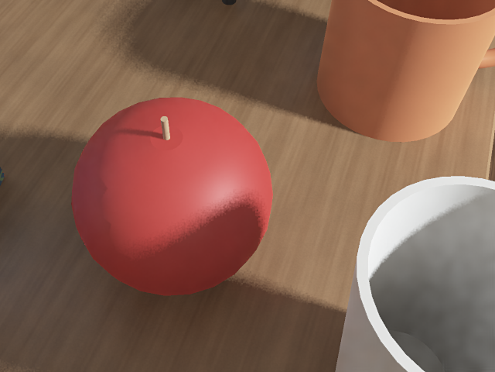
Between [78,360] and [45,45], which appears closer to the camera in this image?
[78,360]

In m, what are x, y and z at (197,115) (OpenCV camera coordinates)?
(-0.019, -0.027, 0.212)

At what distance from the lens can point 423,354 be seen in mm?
234

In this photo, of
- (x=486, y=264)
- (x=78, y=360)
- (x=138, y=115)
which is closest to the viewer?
(x=486, y=264)

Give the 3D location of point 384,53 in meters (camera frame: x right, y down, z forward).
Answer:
(0.063, -0.061, 0.259)

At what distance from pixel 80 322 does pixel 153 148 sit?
0.091 m

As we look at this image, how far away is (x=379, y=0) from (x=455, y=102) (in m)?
0.077

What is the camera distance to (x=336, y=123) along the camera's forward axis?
0.310m

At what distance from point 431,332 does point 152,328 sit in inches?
4.61

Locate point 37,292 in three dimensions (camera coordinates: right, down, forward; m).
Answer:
(-0.093, 0.047, 0.248)

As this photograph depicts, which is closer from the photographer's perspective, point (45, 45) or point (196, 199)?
point (196, 199)

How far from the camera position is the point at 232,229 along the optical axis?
204 millimetres

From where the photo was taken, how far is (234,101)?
1.038ft

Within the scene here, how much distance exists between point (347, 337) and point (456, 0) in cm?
21.2

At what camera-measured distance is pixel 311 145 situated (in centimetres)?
30.1

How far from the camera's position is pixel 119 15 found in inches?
13.99

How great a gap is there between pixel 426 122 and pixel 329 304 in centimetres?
11.3

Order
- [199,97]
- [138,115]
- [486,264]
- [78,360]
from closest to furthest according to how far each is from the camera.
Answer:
1. [486,264]
2. [138,115]
3. [78,360]
4. [199,97]

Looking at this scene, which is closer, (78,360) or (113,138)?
(113,138)

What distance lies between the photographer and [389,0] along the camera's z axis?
1.059 feet

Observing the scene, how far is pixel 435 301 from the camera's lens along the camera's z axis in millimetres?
215

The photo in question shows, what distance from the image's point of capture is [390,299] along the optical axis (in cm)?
21.8

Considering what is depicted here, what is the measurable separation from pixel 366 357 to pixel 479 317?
67 mm
